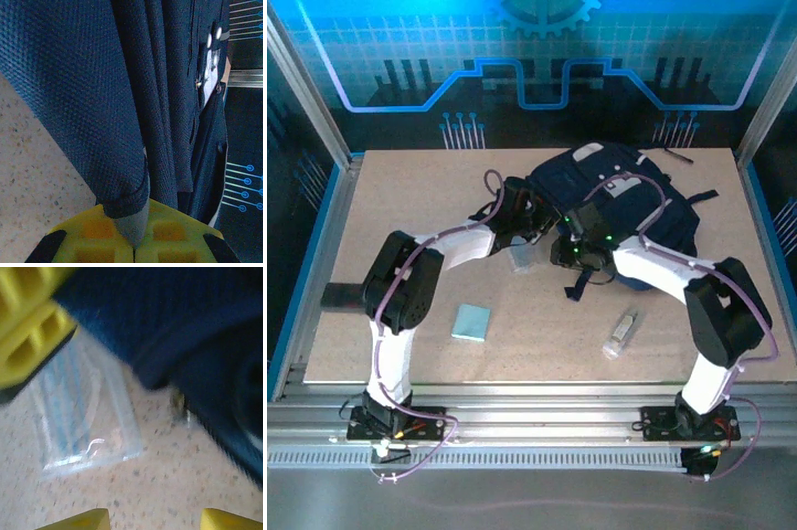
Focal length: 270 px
**Which side would I find the packaged face mask at column 80, row 421 on relative to my fingers, left or right?
A. right B. left**
B.

**What depth would a depth sensor at the camera report for the packaged face mask at column 80, row 421?
A. 0.19m B. 0.11m**
A.

